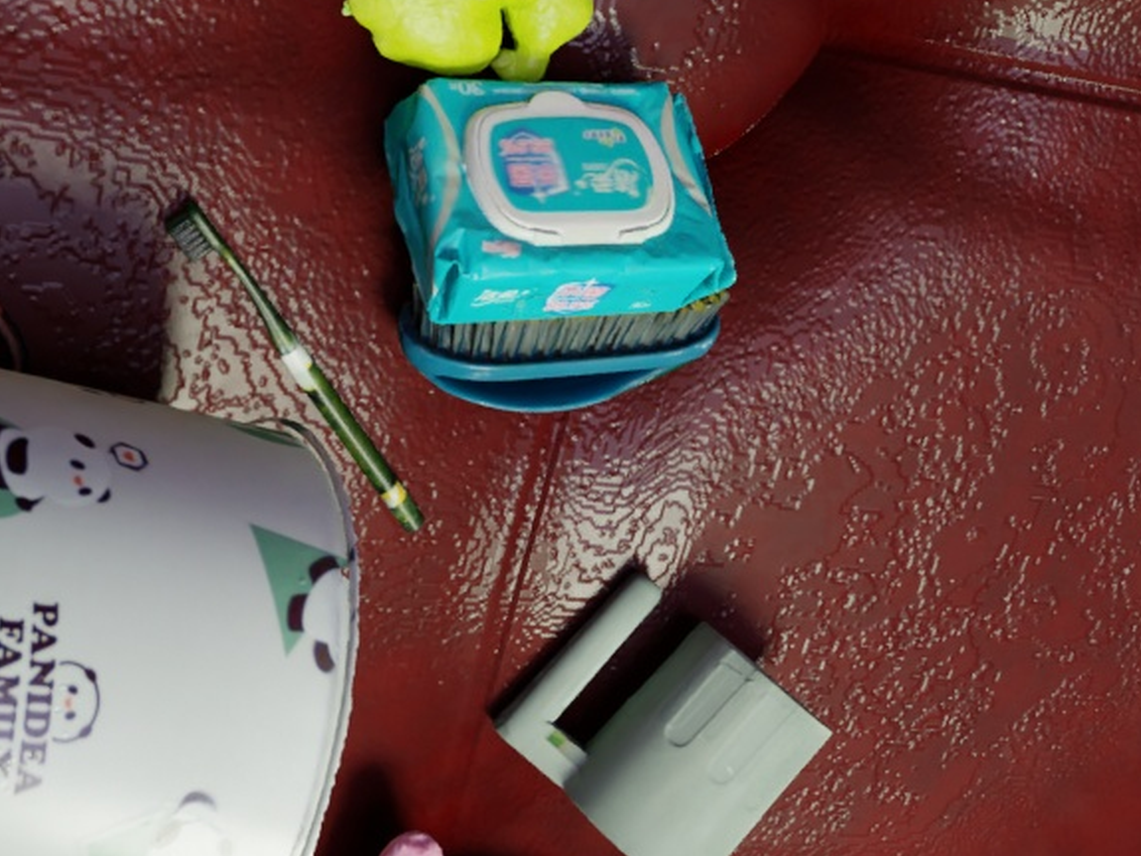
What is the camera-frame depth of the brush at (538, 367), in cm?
76.7
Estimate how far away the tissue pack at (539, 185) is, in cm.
71.7
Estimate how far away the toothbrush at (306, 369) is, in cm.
76.0
